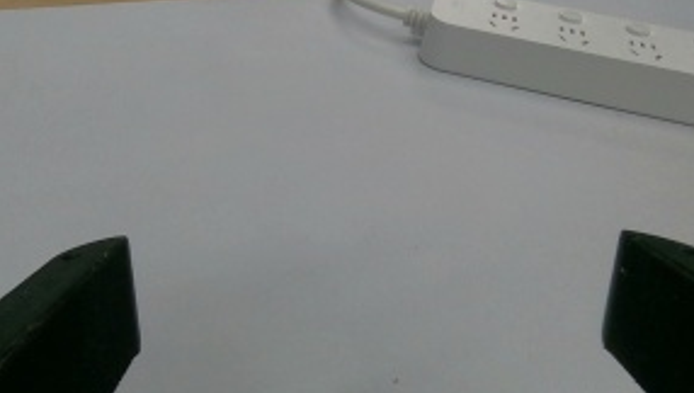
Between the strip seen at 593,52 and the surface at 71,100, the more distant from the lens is the strip seen at 593,52.
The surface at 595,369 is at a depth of 18.7 centimeters.
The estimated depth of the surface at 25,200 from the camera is 21.7 centimeters.
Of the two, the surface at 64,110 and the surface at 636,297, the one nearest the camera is the surface at 636,297.
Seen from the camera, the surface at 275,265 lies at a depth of 20.7 centimeters.
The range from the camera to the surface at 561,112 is 32.4 centimeters.
